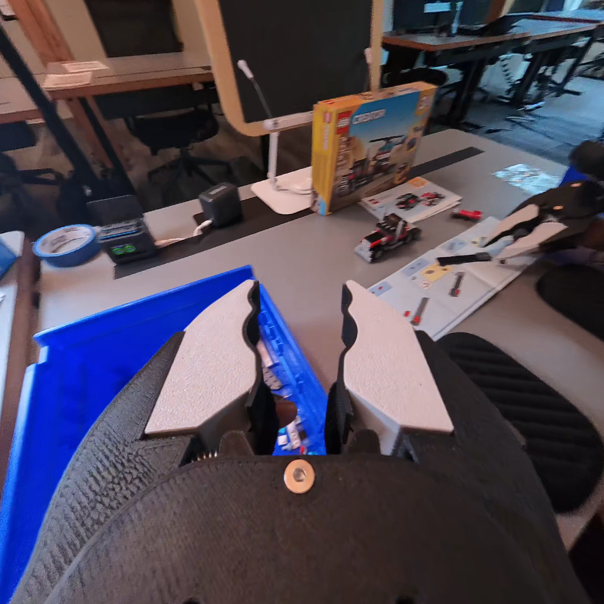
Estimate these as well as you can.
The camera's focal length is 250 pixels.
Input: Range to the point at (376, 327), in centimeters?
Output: 9.4 centimeters
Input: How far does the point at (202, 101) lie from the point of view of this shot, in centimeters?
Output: 141.9 centimeters
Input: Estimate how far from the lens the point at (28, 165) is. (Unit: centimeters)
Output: 225.6 centimeters
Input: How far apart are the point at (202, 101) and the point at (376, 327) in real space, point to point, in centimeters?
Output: 184.0 centimeters
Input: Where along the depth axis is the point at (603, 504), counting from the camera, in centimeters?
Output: 24.2 centimeters
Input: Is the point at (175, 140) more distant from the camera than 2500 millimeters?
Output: No
